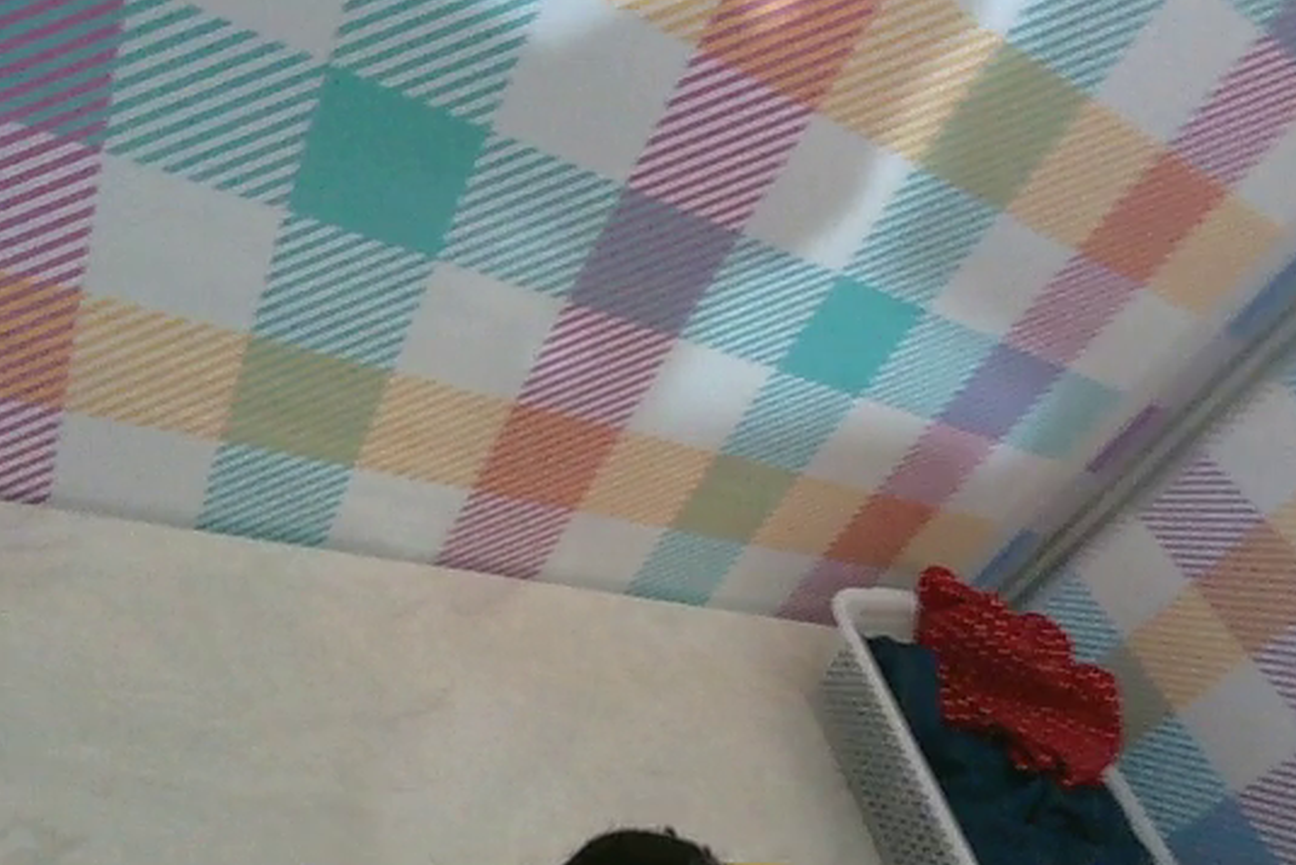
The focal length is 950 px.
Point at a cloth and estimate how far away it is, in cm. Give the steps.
Pixel: (1008, 667)
Endpoints: (916, 622), (1119, 740)
Apparent span = sqrt((1119 - 916)^2 + (740 - 622)^2) = 235 px
Actual span ≈ 20.1 cm
Distance = focal length * actual span / apparent span = 950 * 20.1 / 235 = 81.3 cm
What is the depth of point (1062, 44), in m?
0.594
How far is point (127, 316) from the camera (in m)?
0.546
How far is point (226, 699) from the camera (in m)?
0.590
